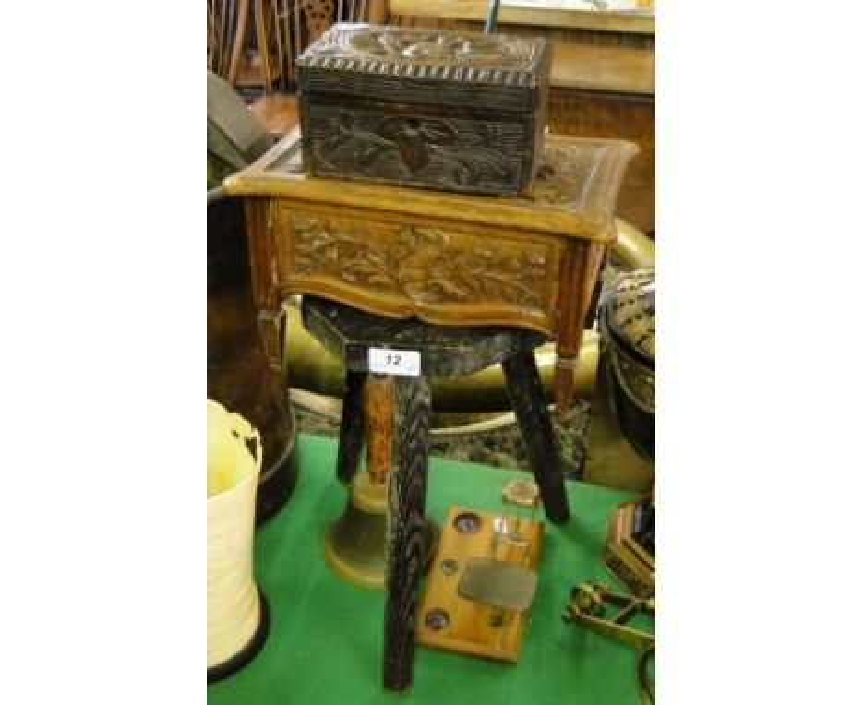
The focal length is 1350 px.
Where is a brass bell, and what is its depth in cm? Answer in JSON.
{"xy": [370, 501], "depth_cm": 133.6}
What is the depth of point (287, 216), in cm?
108.5
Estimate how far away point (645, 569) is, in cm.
134.4
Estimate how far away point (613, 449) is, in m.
1.536
